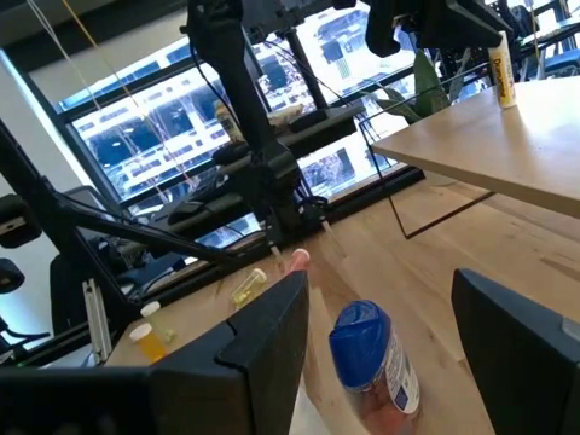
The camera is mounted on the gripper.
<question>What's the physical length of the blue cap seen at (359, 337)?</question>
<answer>6 centimeters, roughly.</answer>
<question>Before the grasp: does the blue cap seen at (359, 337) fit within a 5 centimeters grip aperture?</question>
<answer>yep</answer>
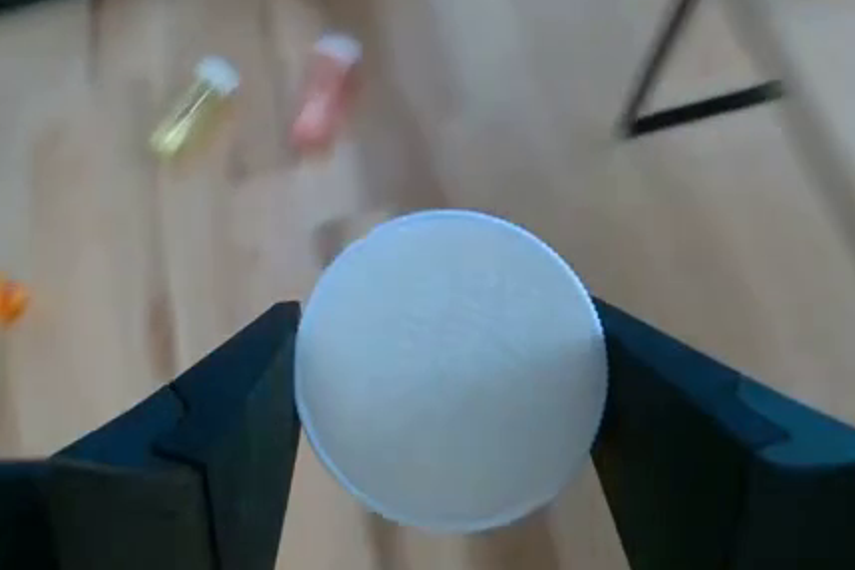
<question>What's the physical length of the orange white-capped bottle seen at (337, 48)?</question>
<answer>7 centimeters, roughly.</answer>
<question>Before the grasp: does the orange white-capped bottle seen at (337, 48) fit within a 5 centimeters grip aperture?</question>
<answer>yep</answer>
